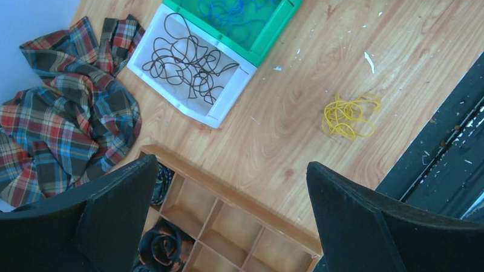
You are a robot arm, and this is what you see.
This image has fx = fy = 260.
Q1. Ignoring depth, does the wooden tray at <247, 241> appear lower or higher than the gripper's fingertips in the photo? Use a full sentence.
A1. In the photo, the wooden tray at <247, 241> appears lower than the gripper's fingertips.

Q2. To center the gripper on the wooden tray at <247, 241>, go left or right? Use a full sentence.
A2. Relative to the end effector, the wooden tray at <247, 241> falls on the right.

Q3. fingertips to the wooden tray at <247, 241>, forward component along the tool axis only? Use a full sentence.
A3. The fingertips would come level with the wooden tray at <247, 241> after a forward move of 6.0 cm.

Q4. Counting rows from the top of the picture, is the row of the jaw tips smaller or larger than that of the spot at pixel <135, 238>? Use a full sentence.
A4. The row number is smaller for the jaw tips.

